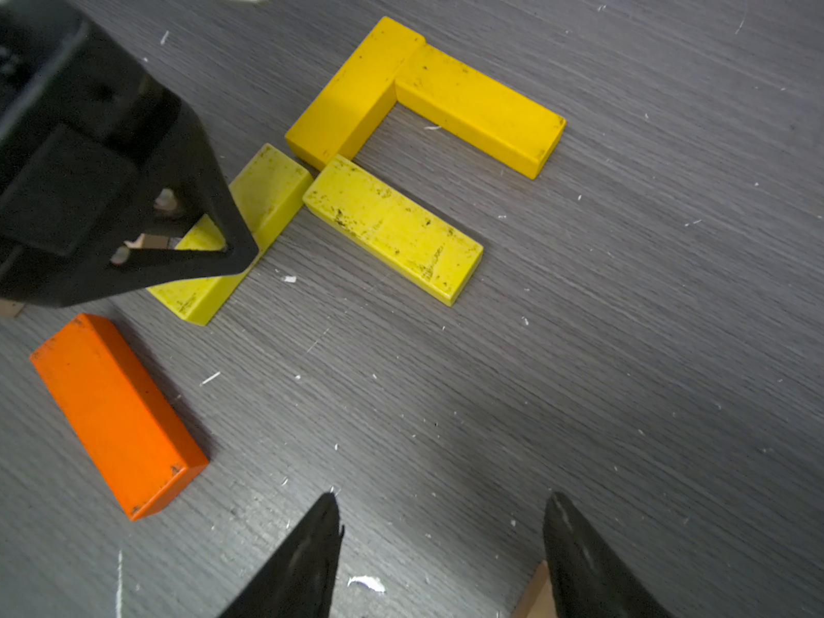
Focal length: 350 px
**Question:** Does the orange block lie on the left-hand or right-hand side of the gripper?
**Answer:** Left, I think.

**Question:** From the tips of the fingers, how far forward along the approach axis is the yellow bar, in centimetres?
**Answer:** The yellow bar: 14.5 centimeters.

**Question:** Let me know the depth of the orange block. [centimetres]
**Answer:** I'd estimate 14.8 centimeters.

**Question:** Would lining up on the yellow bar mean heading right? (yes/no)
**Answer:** yes

